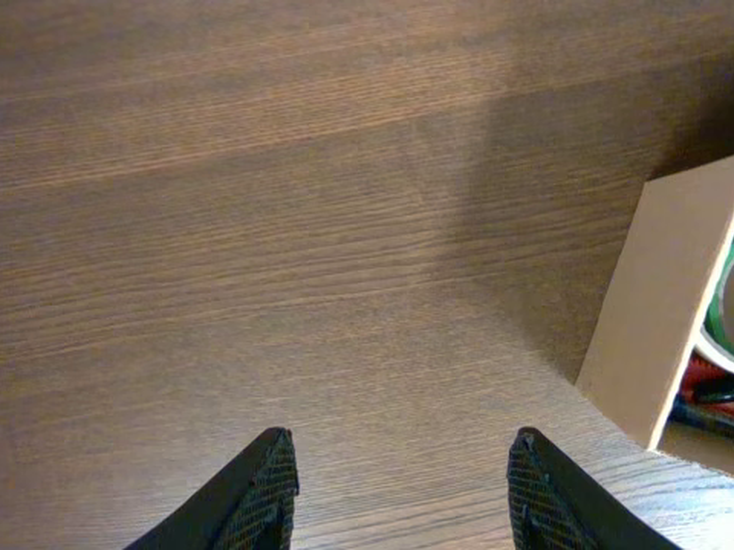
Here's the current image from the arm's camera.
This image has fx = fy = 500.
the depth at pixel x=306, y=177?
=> 0.317 m
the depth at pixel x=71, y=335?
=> 0.344 m
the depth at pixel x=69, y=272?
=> 0.342 m
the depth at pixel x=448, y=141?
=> 0.304 m
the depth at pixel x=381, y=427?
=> 0.318 m
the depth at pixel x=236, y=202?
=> 0.324 m
